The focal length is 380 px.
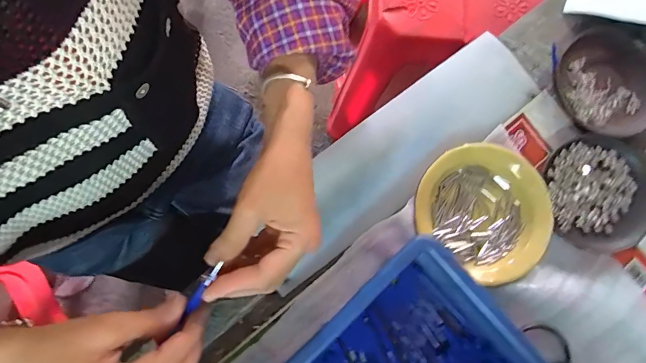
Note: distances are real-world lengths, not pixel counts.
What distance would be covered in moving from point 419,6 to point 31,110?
544 millimetres

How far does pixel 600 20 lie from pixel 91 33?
490 millimetres

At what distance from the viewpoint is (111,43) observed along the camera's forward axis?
0.23m

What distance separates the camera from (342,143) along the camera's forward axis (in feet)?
1.28

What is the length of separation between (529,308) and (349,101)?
0.43 metres

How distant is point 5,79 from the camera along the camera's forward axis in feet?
0.65

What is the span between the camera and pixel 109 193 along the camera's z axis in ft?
1.15

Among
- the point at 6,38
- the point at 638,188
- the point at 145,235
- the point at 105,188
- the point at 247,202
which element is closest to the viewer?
the point at 6,38

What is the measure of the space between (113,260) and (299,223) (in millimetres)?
313

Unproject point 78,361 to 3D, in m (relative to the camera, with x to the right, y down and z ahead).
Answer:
(-0.158, 0.116, 0.244)

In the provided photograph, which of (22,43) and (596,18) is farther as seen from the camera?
(596,18)

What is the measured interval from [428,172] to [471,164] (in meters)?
0.05

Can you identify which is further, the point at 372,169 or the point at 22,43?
the point at 372,169

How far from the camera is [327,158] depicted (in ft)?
1.27

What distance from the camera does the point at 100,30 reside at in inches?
8.49

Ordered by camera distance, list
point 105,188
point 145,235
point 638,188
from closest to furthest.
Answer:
point 105,188, point 638,188, point 145,235

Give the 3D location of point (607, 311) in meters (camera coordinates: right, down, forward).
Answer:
(0.278, 0.127, 0.369)

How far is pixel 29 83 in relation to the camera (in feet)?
0.68

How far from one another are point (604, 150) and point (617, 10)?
158mm

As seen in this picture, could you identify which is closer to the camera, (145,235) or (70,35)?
(70,35)

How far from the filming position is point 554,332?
365 millimetres

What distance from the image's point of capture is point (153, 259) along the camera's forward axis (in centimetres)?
50.3

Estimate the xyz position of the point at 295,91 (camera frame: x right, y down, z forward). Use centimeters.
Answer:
(-2.1, -7.0, 29.0)
